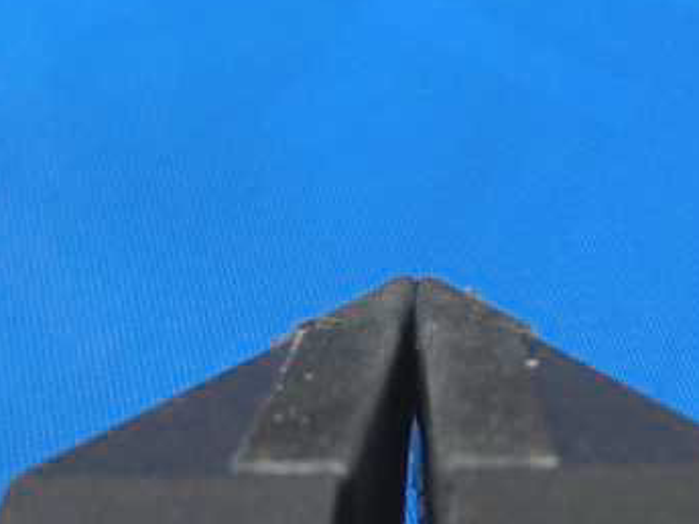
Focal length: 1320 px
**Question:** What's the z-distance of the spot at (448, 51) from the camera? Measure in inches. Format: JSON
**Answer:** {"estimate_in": 13.0}

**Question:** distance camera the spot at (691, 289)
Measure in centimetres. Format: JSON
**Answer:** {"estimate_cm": 29.4}

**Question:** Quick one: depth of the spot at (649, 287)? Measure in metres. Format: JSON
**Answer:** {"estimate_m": 0.292}

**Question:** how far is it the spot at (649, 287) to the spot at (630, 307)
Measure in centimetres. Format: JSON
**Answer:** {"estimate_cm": 0.8}

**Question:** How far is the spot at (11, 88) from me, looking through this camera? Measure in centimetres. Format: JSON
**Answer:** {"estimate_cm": 29.7}

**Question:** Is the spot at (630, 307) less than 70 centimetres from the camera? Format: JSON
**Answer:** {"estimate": true}

